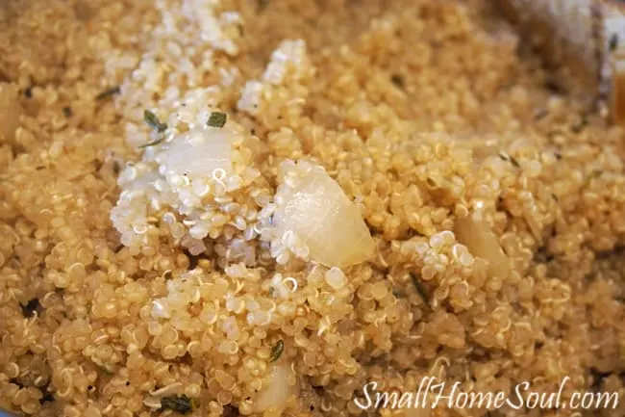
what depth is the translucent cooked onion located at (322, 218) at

13.2 cm.

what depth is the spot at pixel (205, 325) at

12.9 cm.

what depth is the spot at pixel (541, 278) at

14.7 cm.

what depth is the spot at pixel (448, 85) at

17.1 cm.

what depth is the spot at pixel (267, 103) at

14.7 cm.

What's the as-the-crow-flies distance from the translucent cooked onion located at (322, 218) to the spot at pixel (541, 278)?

3.3 cm.

